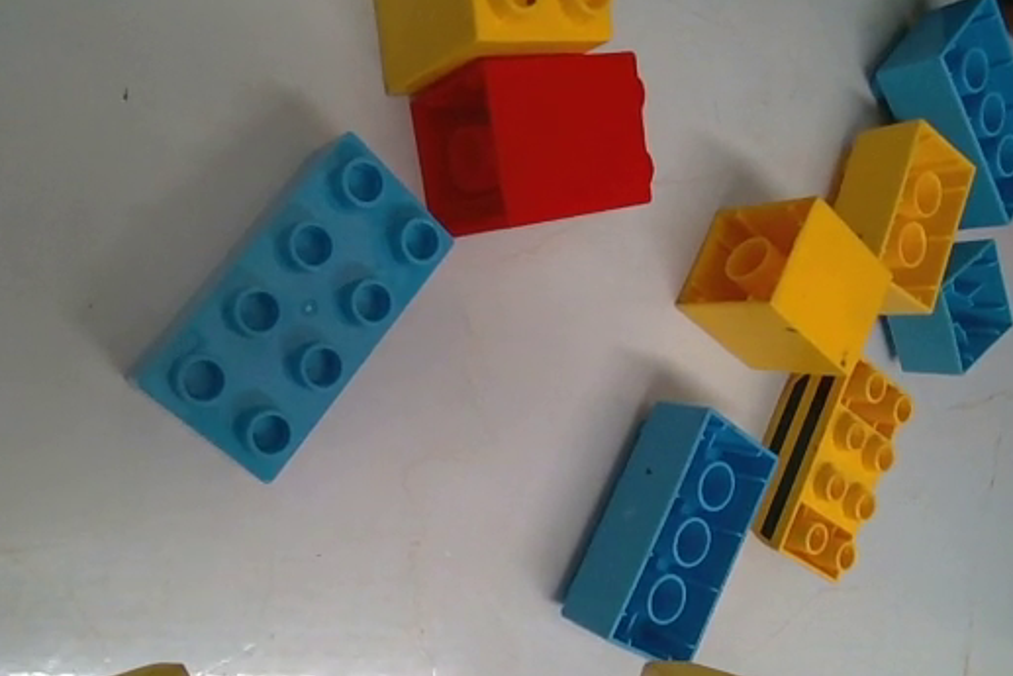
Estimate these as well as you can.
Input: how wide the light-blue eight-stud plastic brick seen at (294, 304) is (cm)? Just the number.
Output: 3.3
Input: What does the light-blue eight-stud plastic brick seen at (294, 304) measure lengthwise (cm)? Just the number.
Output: 6.3
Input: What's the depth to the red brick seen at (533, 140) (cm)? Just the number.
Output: 15.2
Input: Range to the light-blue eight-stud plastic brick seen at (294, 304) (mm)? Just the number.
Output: 146
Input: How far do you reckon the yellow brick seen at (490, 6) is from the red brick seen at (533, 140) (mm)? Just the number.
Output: 26
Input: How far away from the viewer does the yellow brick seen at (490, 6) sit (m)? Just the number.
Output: 0.137
